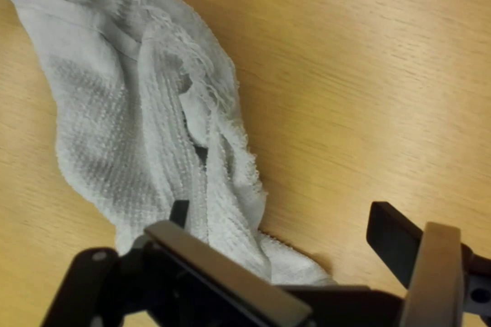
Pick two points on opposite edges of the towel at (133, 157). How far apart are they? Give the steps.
Real size ≈ 12.7 cm
Edge pixels: (71, 186), (240, 109)
Size in pixels = √((240 − 71)² + (186 − 109)²) = 186 px
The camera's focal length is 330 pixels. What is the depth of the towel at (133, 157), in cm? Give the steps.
Depth = focal length × real size / size in pixels = 330 × 12.7 / 186 = 22.5 cm
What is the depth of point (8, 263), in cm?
33.4
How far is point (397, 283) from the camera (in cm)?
27.2
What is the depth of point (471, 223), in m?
0.251
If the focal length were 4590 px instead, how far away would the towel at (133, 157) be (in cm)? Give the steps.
Depth = focal length × real size / size in pixels = 4590 × 12.7 / 186 = 313.4 cm
